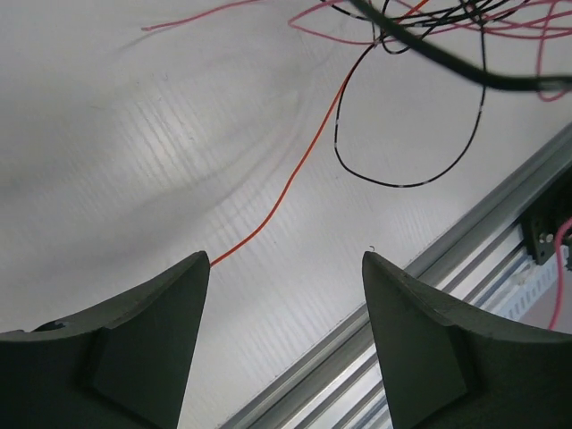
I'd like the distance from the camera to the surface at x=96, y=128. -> Estimated at 7 inches.
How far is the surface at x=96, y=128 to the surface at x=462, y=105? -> The distance is about 11 inches.
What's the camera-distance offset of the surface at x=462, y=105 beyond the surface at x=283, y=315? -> Just about 2 inches.
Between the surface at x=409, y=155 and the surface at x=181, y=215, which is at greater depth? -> The more distant is the surface at x=409, y=155.
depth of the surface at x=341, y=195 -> It's about 10 inches away.
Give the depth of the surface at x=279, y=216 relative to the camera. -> Somewhere near 9 inches.
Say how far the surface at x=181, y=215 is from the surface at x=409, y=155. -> About 7 inches apart.
